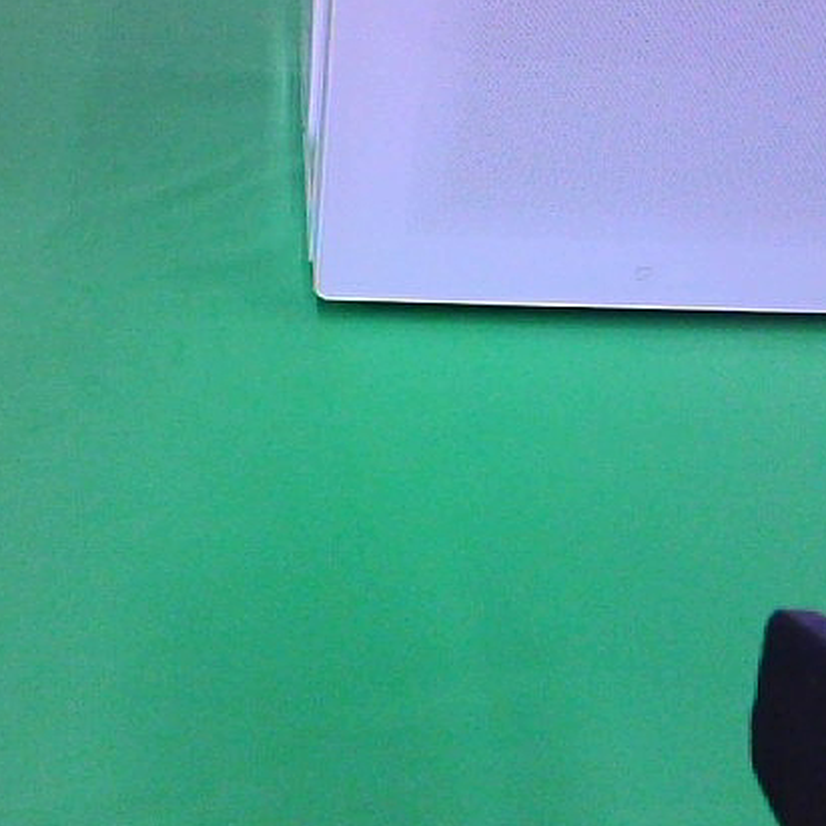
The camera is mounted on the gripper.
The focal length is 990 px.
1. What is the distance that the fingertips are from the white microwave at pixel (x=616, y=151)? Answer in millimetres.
371 mm
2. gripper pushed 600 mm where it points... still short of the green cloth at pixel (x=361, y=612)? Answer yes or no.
No
